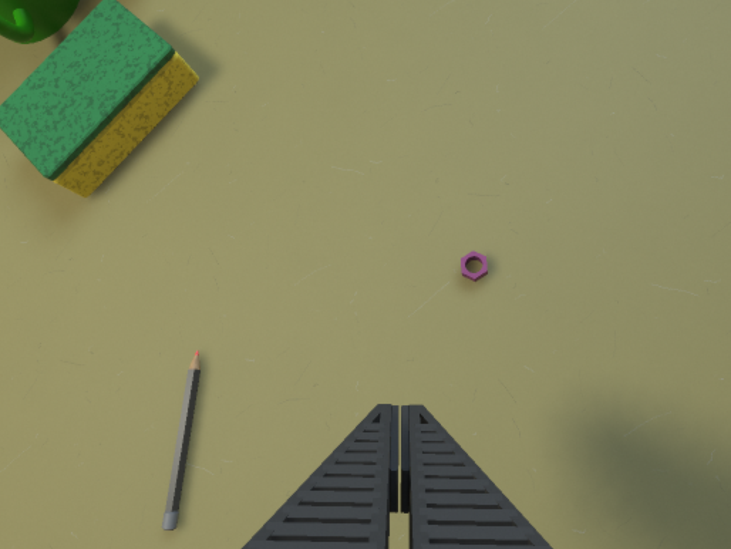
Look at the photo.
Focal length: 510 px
**Question:** Is the sponge at 94,98 set back farther from the camera than the nut at 470,258? Yes or no?
**Answer:** Yes.

**Question:** Is point 202,198 set back farther from the camera than point 427,396? Yes or no?
**Answer:** Yes.

**Question:** Is point 559,16 set back farther from the camera than point 464,394? Yes or no?
**Answer:** Yes.

**Question:** Is point 622,36 set back farther from the camera than point 686,541? Yes or no?
**Answer:** Yes.

**Question:** Tell me the distance from the viewpoint to the pencil at 182,445.
**Answer:** 27.0 centimetres, roughly.

**Question:** Please tell me the depth of point 653,171 as seen from the camera.
**Answer:** 25.2 centimetres, roughly.

